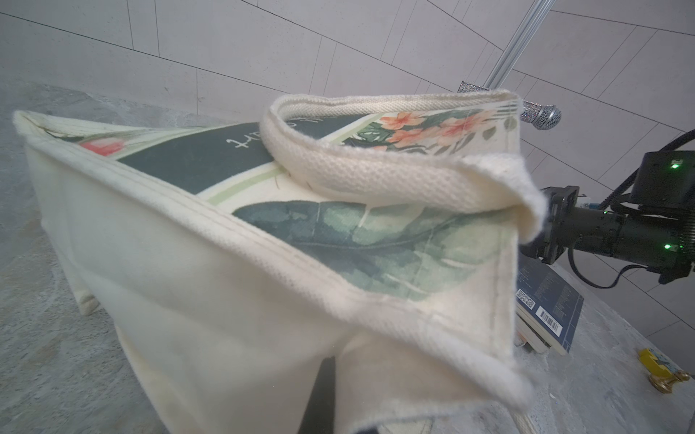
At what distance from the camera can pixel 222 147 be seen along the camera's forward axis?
0.14m

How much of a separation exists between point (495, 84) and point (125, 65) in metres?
0.97

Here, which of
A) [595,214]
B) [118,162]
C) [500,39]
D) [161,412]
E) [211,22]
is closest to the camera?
[118,162]

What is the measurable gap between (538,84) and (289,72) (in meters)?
0.72

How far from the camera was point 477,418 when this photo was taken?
0.798ft

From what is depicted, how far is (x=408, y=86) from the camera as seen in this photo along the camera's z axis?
0.67 meters

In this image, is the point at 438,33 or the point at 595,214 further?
the point at 438,33

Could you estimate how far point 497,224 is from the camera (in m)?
0.08

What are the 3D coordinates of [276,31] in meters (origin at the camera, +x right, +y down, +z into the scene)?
(-0.126, -0.368, 0.487)

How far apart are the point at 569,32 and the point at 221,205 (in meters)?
0.97

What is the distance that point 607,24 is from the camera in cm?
58.0

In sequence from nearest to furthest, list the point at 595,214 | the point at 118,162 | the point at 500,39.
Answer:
the point at 118,162
the point at 595,214
the point at 500,39

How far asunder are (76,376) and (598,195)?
3.153ft

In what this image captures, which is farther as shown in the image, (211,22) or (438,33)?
(438,33)

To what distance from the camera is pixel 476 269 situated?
77 millimetres

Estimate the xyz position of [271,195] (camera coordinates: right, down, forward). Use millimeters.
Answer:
(-31, -13, 111)

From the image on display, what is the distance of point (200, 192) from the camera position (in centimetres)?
10.9

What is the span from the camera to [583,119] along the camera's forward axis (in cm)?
62.7

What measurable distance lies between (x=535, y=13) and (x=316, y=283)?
0.98 meters

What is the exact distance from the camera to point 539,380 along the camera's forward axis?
0.30m

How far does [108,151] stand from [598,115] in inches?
36.69

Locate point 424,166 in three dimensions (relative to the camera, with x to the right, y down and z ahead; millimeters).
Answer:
(30, -20, 86)

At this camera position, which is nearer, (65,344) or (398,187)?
(398,187)
